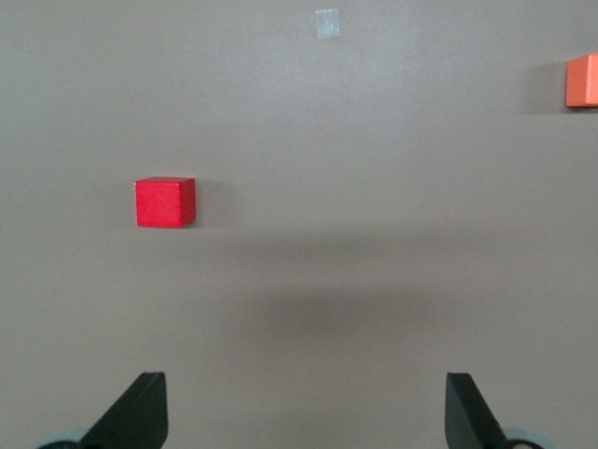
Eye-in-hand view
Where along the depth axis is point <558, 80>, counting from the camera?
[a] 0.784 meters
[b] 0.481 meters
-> b
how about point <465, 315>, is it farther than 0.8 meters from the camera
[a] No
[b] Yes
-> a
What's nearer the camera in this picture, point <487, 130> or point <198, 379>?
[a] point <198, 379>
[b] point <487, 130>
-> b
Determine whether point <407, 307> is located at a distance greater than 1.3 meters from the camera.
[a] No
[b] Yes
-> a
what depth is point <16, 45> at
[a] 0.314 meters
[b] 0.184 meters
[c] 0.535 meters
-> c
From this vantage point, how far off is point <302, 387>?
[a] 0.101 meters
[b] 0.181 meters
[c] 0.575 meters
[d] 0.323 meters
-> c
